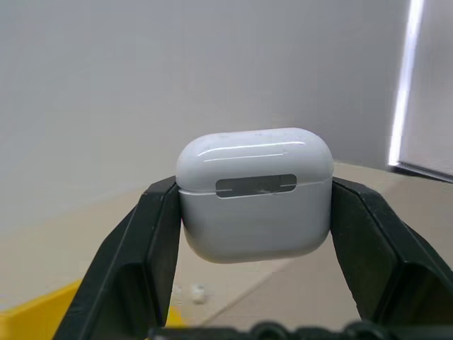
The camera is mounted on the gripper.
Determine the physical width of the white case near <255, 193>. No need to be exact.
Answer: 5cm
